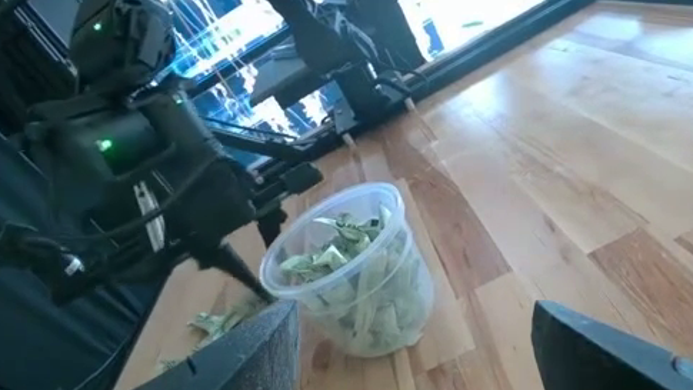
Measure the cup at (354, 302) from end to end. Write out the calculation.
Real size ≈ 11.2 cm
Edges: (318, 204), (374, 357)
Size in pixels = √((374 − 318)² + (357 − 204)²) = 163 px
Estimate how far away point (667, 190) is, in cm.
30.8
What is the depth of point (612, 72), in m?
0.478
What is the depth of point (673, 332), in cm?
23.0
